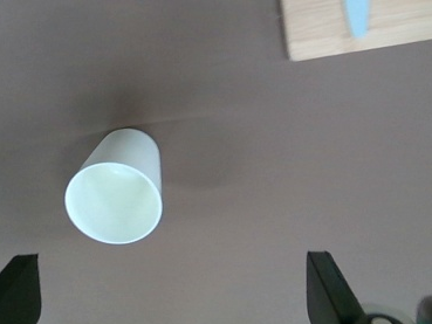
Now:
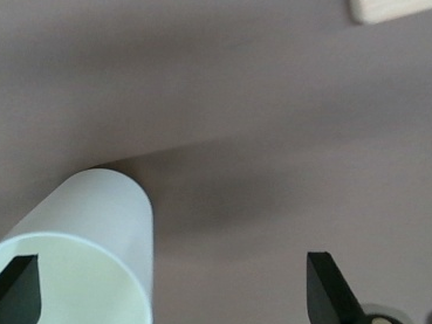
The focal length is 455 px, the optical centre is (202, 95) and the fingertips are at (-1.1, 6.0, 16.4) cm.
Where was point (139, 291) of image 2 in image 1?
[155, 192]
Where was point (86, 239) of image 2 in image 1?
[128, 166]
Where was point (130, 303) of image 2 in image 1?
[148, 200]
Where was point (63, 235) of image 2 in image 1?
[112, 163]
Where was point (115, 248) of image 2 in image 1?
[142, 171]
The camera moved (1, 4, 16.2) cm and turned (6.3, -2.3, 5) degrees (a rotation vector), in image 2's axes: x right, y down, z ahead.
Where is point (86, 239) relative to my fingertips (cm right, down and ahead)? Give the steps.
In image 1: (128, 166)
Lens distortion: small
Corrected for the turn = (128, 166) rotated by (-6.3, 2.3, -5) degrees = (154, 223)
Disparity in x = 154 - 86 = 68 px
Pixels from centre = 154 - 202 = -48 px
Depth = (focal length * move right - pixels from centre * move ahead) / disparity = (455 * 1 - (-48) * 16.2) / 68 = (455 - (-777.6)) / 68 = 1232.6 / 68 = 18.1 cm
Right of the camera = (x - centre x) * depth / focal length = (86 - 202) * 18.1 / 455 = -4.6 cm
Down from the camera = (y - centre y) * depth / focal length = (239 - 95) * 18.1 / 455 = 5.7 cm
From the fingertips = (right, down, depth) - fingertips = (-4.6, 5.7, 18.1) - (-1.1, 6.0, 16.4) = (-3.5, -0.3, 1.7) cm
If I closed now, would that point be between the fingertips? no
